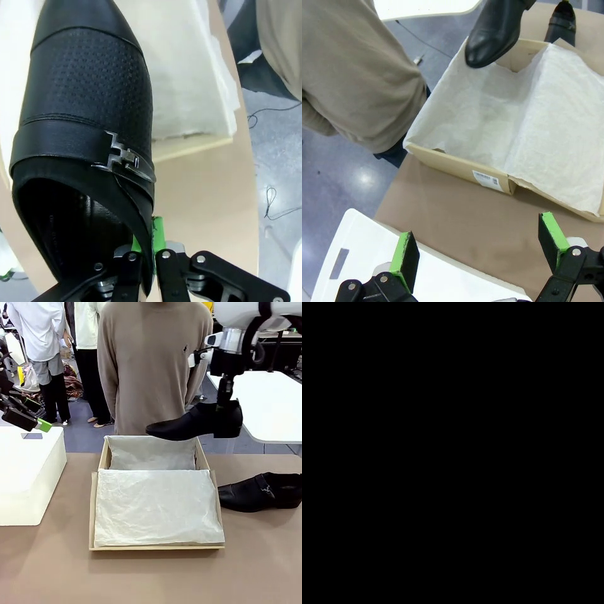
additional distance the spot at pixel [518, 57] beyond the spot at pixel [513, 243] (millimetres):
125
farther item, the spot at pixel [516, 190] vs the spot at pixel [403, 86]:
spot at pixel [403, 86]
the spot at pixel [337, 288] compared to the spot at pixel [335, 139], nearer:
spot at pixel [337, 288]
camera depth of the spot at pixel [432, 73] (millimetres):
1948
